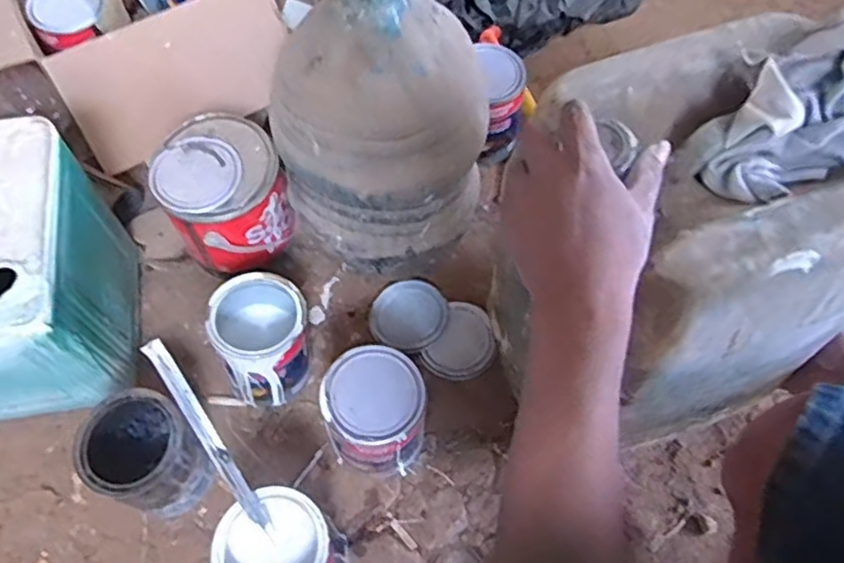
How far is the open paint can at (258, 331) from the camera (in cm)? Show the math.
Endpoints: (259, 271), (259, 406)
Real size: about 15.9 cm
Size in the image = 406 - 271 = 135 px
Focal length: about 670 px
Distance = focal length * real size / size in the image = 670 * 15.9 / 135 = 78.9 cm
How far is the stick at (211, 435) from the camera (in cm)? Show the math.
Endpoints: (148, 341), (267, 526)
Real size: about 19.7 cm
Size in the image = sqrt((267 - 148)^2 + (526 - 341)^2) = 220 px
Distance = focal length * real size / size in the image = 670 * 19.7 / 220 = 60.0 cm
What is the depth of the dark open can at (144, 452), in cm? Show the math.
Endpoints: (103, 400), (176, 517)
Real size: about 14.9 cm
Size in the image = sqrt((176 - 103)^2 + (517 - 400)^2) = 138 px
Distance = focal length * real size / size in the image = 670 * 14.9 / 138 = 72.3 cm
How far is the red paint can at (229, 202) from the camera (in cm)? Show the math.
Endpoints: (182, 123), (271, 260)
Real size: about 20.2 cm
Size in the image = sqrt((271 - 182)^2 + (260 - 123)^2) = 163 px
Distance = focal length * real size / size in the image = 670 * 20.2 / 163 = 83.0 cm
